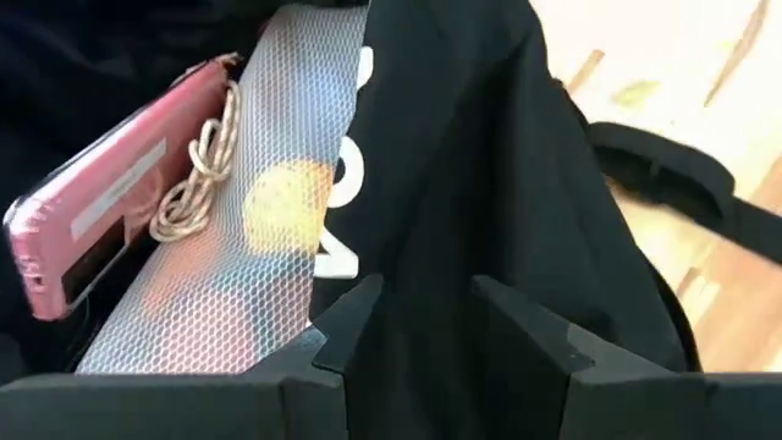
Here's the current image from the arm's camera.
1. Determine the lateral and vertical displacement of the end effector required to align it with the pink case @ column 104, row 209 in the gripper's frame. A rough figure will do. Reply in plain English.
Lining the jaws up with the pink case @ column 104, row 209 requires a translation of 14 cm left and 0 cm up.
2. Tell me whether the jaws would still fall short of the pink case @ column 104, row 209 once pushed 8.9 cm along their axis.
No.
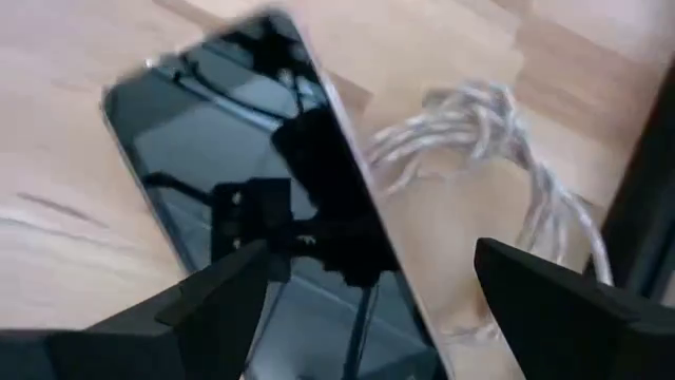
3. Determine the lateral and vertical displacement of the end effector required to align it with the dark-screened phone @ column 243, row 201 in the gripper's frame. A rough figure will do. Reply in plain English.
Lining the jaws up with the dark-screened phone @ column 243, row 201 requires a translation of 4 cm left and 1 cm up.
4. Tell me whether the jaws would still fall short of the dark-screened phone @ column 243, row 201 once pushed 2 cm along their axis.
No.
